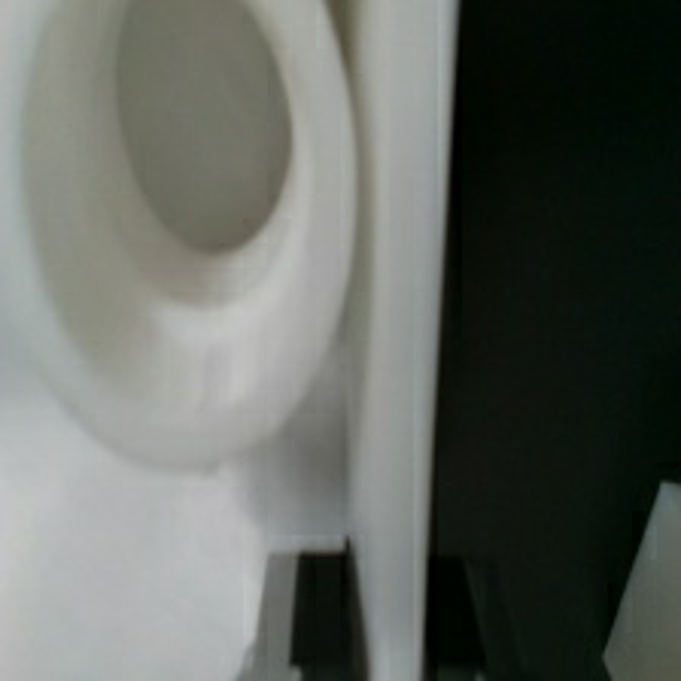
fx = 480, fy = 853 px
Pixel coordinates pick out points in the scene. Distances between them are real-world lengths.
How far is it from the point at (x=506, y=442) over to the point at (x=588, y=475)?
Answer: 0.8 inches
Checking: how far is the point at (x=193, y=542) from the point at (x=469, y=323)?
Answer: 2.0 inches
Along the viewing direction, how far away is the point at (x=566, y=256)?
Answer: 3.4 inches
